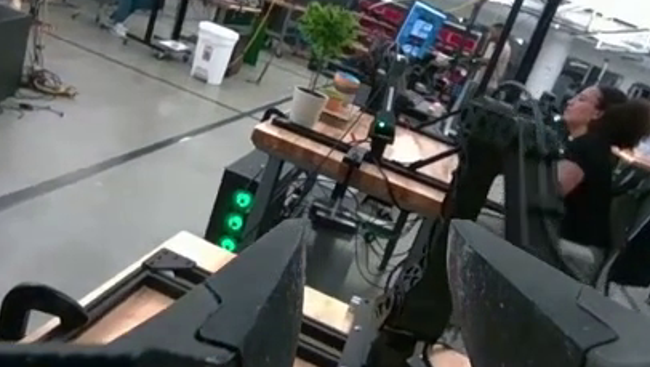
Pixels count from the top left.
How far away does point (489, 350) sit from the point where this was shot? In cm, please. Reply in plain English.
The camera sees point (489, 350) at a depth of 9 centimeters.
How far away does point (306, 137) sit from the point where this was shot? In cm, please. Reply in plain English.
The camera sees point (306, 137) at a depth of 189 centimeters.
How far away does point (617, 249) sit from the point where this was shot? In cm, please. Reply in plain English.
The camera sees point (617, 249) at a depth of 224 centimeters.
